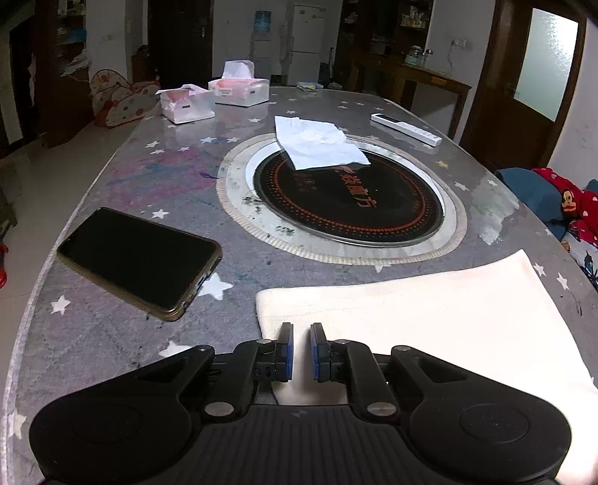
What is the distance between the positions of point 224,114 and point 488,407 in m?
0.59

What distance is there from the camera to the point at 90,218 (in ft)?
0.75

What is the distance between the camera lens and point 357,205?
0.977 ft

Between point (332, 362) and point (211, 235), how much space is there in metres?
0.17

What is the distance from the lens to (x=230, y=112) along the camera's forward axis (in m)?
0.50

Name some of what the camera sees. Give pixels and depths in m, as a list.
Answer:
- black phone (138, 261): 0.197 m
- round black cooktop (348, 198): 0.308 m
- white tissue (318, 144): 0.394 m
- grey star-print table (112, 336): 0.158 m
- cream-white folded cloth (430, 317): 0.189 m
- white remote (406, 129): 0.498 m

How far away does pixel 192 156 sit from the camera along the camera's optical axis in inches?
13.76

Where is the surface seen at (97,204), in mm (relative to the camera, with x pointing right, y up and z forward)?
(-243, 70, 262)

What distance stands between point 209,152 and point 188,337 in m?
0.29

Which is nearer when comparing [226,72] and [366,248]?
[366,248]

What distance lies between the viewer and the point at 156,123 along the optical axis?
1.507 ft

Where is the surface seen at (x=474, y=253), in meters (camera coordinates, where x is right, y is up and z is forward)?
(0.187, 0.010, 0.257)

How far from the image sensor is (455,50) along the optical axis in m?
1.67

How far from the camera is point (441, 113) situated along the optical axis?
2130 mm

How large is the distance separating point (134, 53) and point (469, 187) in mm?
4338

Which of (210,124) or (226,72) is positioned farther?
(226,72)

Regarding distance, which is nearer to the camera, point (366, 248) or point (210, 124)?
point (366, 248)

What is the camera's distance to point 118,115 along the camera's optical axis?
220.5 centimetres
